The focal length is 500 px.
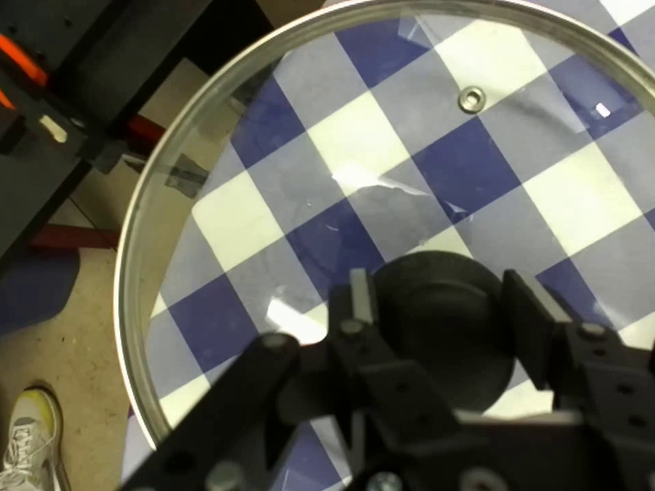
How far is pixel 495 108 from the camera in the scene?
25.8cm

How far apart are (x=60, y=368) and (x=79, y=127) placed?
3.406 ft

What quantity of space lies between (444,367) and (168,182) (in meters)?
0.135

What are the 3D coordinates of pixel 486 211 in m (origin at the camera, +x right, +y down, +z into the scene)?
(0.083, -0.018, 0.259)

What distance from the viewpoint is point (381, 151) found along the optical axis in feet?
0.885

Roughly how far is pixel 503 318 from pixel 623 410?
6.9cm

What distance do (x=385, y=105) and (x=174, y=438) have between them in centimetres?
21.9

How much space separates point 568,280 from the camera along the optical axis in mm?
250

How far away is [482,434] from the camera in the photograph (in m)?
0.091

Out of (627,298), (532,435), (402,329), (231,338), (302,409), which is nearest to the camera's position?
(532,435)

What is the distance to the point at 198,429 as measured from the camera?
0.301ft

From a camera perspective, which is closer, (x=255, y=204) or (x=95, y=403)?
(x=255, y=204)

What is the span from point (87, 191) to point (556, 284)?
1.096 meters

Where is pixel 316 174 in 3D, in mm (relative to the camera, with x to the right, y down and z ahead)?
(-6, -39, 277)

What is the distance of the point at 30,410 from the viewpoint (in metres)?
1.063

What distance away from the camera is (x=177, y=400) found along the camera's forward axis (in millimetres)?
295

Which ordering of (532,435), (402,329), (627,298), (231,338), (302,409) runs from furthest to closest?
(231,338), (627,298), (402,329), (302,409), (532,435)

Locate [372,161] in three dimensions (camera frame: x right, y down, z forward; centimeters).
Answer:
(2.4, -4.6, 27.1)

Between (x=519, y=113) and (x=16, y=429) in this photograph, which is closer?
(x=519, y=113)

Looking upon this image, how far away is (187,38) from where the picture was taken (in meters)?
0.290

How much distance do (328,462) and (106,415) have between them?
1.000 m

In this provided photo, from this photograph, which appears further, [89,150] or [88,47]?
[88,47]

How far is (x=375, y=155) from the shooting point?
0.270 metres
